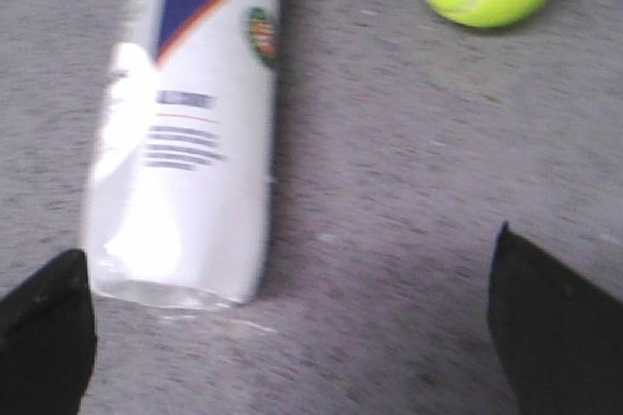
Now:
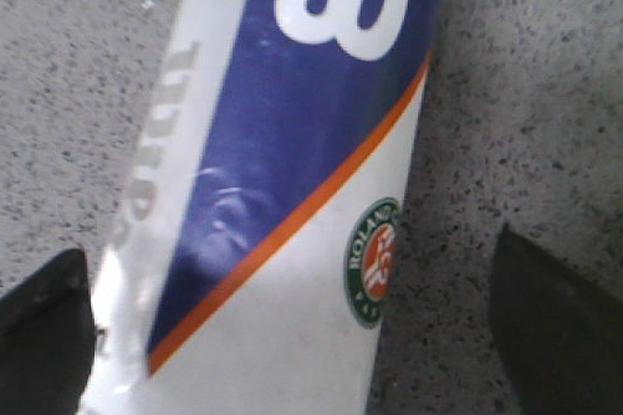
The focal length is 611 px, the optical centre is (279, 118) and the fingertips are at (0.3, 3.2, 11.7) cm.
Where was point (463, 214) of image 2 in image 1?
[316, 57]
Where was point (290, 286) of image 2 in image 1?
[217, 28]
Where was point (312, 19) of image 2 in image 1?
out of view
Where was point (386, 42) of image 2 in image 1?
out of view
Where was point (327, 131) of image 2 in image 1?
out of view
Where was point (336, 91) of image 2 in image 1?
out of view
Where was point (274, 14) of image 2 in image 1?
out of view
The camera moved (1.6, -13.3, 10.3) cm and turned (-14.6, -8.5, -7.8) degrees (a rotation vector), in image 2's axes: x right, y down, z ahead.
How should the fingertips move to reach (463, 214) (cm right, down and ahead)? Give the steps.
Same point in image 1: (316, 57)
Lens distortion: small
Without the rotation = (316, 57) rotated by (14.6, 8.5, 7.8) degrees = (434, -98)
Shift in y = -98 - 214 = -312 px
Pixels from centre = -98 - 118 = -216 px
Depth = (focal length × move down - pixels from centre × move ahead) / shift = (611 × (-13.3) - (-216) × 10.3) / (-312) = (-8126.3 - (-2224.8)) / (-312) = -5901.5 / (-312) = 18.9 cm
Right of the camera = (x - centre x) × depth / focal length = (463 - 279) × 18.9 / 611 = 5.7 cm
Down from the camera = (y - centre y) × depth / focal length = (214 - 118) × 18.9 / 611 = 3.0 cm
Offset = (right, down, depth) - fingertips = (5.7, 3.0, 18.9) - (0.3, 3.2, 11.7) = (5.4, -0.2, 7.2) cm
Between the fingers? no
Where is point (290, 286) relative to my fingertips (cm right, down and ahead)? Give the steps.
Same point in image 1: (217, 28)
Lens distortion: small
Without the rotation = (217, 28) rotated by (14.6, 8.5, 7.8) degrees = (332, -142)
Shift in y = -142 - 286 = -428 px
Pixels from centre = -142 - 118 = -260 px
Depth = (focal length × move down - pixels from centre × move ahead) / shift = (611 × (-13.3) - (-260) × 10.3) / (-428) = (-8126.3 - (-2678)) / (-428) = -5448.3 / (-428) = 12.7 cm
Right of the camera = (x - centre x) × depth / focal length = (290 - 279) × 12.7 / 611 = 0.2 cm
Down from the camera = (y - centre y) × depth / focal length = (286 - 118) × 12.7 / 611 = 3.5 cm
Offset = (right, down, depth) - fingertips = (0.2, 3.5, 12.7) - (0.3, 3.2, 11.7) = (-0.1, 0.3, 1.0) cm
Between the fingers? maybe
